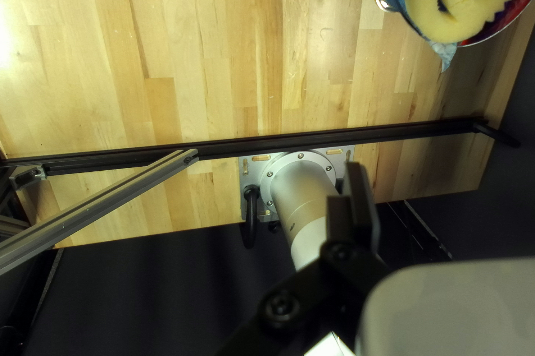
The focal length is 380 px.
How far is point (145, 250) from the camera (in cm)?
86.8
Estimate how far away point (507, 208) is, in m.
0.702
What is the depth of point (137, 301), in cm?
75.5
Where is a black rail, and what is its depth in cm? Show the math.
Position in the image: (270, 143)
Endpoints: (0, 161), (503, 131)
Size in pixels = √((503 - 0)² + (161 - 131)²) = 504 px
Physical size ≈ 73.2 cm
Depth = focal length · physical size / size in pixels = 380 · 73.2 / 504 = 55.2 cm
